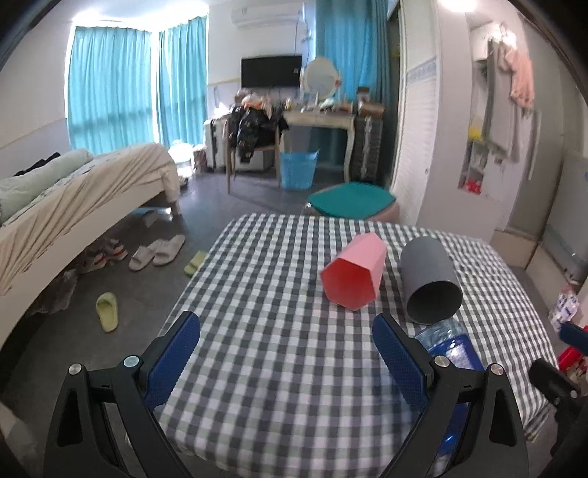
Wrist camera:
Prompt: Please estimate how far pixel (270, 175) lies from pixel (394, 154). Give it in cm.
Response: Looks like 131.6 centimeters.

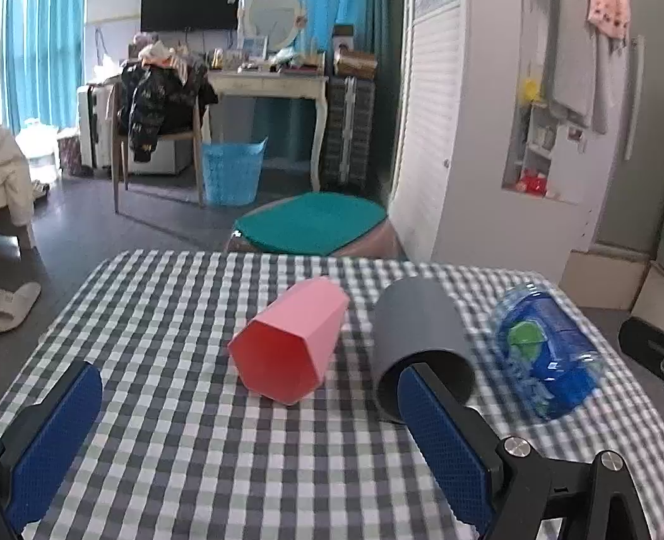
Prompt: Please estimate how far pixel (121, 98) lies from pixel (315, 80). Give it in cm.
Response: Looks like 111.6 centimeters.

